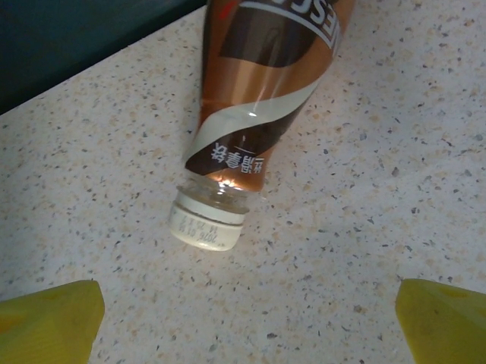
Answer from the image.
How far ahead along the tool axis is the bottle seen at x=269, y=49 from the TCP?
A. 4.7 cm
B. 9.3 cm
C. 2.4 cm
A
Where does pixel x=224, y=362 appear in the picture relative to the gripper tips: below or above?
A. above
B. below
B
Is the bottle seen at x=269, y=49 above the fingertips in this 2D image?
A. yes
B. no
A
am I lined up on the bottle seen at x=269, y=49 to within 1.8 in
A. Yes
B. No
B
